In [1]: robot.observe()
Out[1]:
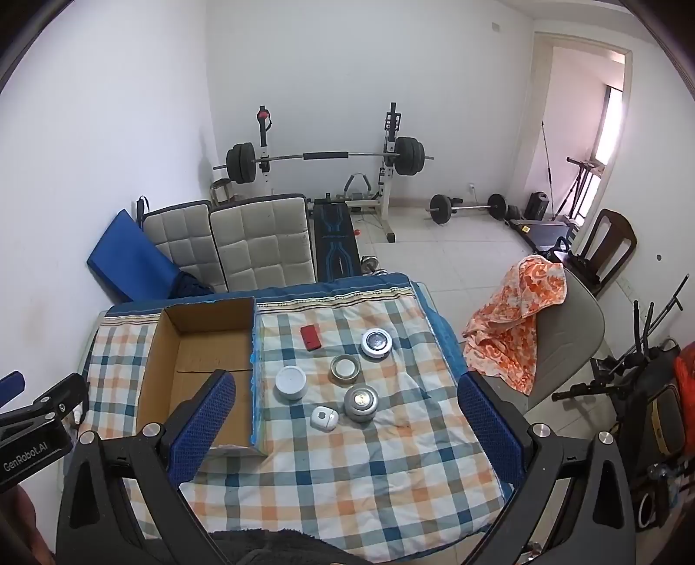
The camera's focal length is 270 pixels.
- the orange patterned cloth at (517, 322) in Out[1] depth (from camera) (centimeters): 88.6
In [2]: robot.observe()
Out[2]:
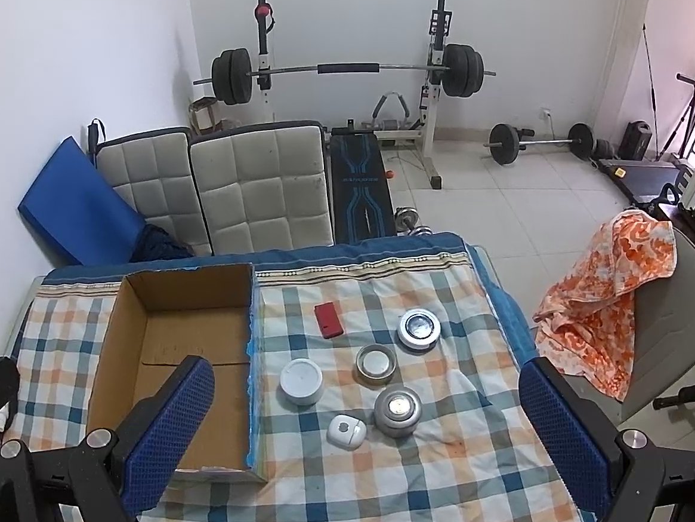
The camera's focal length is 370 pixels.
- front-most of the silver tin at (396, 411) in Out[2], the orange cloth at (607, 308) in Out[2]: silver tin
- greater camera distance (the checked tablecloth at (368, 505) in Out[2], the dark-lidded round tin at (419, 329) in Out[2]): dark-lidded round tin
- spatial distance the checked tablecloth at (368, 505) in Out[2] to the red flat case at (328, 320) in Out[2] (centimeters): 33.8
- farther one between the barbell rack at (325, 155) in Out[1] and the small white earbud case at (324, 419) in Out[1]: barbell rack
